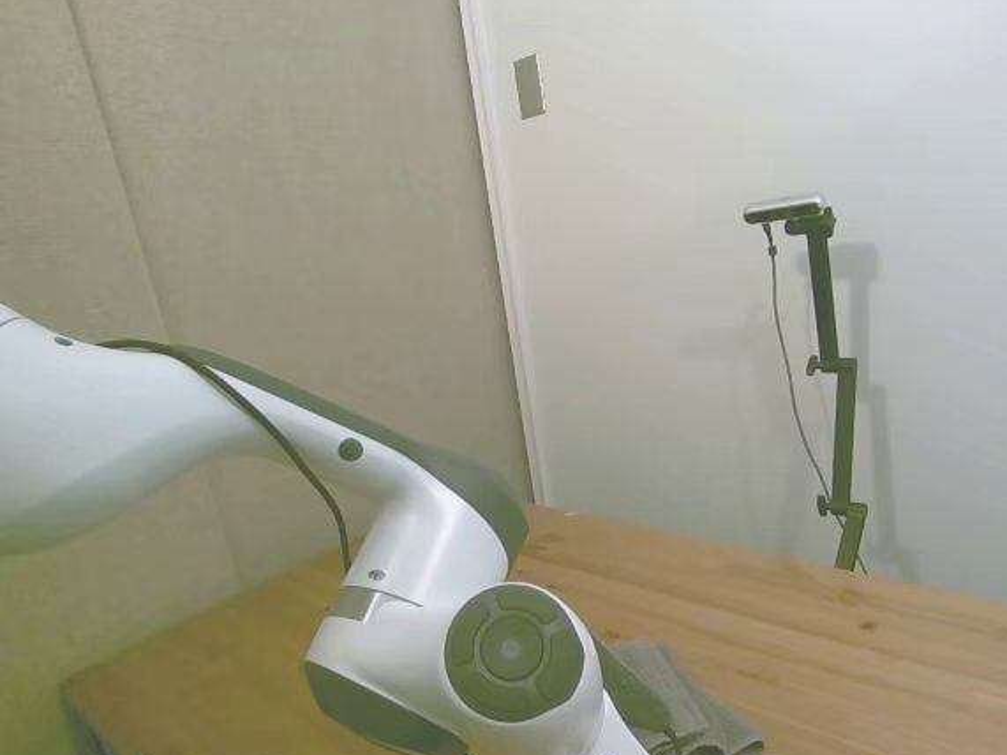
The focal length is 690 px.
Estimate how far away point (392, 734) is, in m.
0.379
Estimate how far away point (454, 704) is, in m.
0.348
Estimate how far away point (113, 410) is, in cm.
32.8
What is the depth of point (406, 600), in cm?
39.8
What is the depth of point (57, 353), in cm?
32.3
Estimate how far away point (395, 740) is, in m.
0.380
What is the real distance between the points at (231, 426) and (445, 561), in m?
0.144
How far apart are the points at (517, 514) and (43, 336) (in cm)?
27.5
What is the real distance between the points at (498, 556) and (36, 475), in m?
0.246
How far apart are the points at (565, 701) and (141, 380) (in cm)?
26.7
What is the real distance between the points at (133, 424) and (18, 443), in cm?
4.5
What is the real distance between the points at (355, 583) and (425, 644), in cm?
7.8
